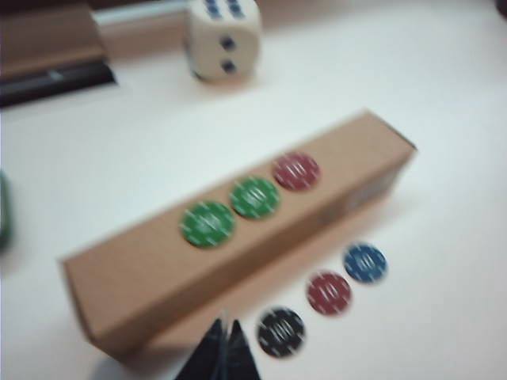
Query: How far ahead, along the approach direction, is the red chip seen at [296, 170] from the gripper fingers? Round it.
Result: 20cm forward.
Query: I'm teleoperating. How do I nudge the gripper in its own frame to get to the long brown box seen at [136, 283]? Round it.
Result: The gripper should go 7cm left, 9cm down and 11cm forward.
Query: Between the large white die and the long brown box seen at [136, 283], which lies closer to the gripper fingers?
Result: Closest is the long brown box.
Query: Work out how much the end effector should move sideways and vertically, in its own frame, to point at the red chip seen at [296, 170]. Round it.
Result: To center the red chip seen at [296, 170] on the tool axis, the gripper moves 4cm right and 5cm down.
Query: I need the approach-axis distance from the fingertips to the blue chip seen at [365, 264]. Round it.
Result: Close to 19cm.
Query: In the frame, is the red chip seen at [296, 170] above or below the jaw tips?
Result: The red chip seen at [296, 170] appears above the jaw tips in the frame.
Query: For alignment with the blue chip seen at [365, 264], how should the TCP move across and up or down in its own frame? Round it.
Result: The in-plane displacement from the gripper axis to the blue chip seen at [365, 264] amounts to 10cm right and 14cm down.
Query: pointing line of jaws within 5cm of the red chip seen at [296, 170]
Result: No
